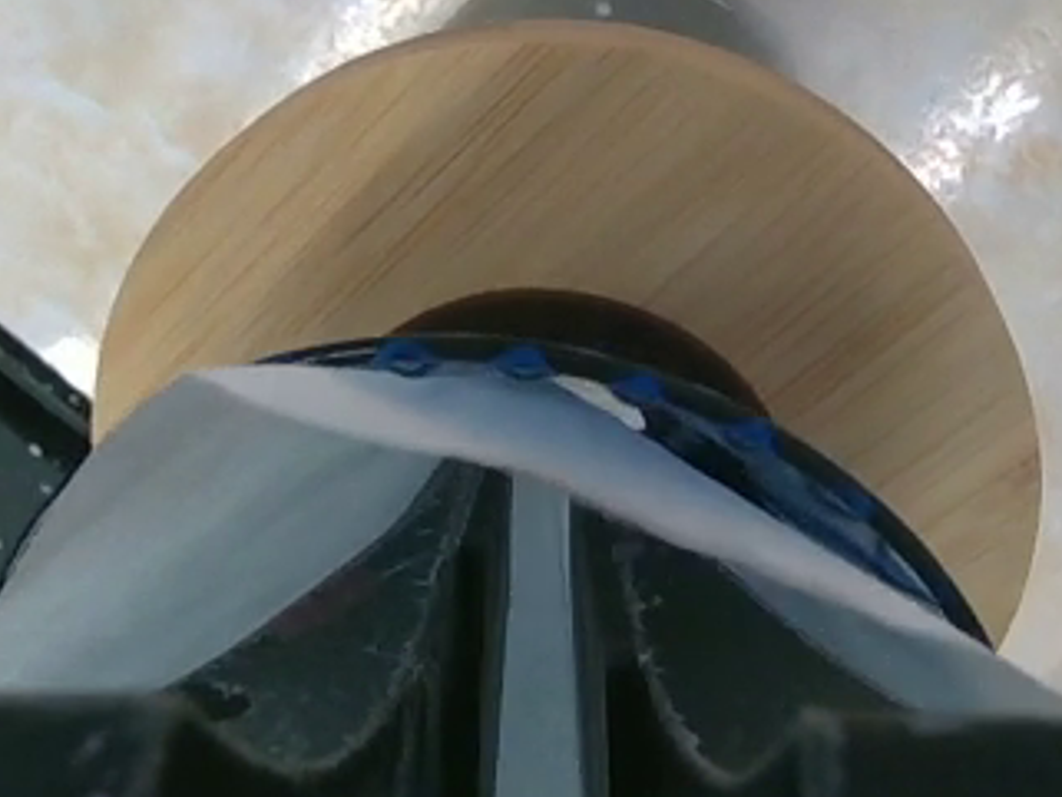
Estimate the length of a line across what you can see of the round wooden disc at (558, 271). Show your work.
Real size ≈ 10.1 cm
Opposite edges: (185, 188), (1021, 376)
Size in pixels = √((1021 - 185)² + (376 - 188)²) = 857 px
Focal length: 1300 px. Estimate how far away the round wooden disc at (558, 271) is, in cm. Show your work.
Depth = focal length · real size / size in pixels = 1300 · 10.1 / 857 = 15.3 cm
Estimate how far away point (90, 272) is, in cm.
31.9
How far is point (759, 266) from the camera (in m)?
0.148
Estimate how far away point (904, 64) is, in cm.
27.9
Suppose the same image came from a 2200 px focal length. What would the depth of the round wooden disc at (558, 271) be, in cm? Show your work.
Depth = focal length · real size / size in pixels = 2200 · 10.1 / 857 = 25.9 cm
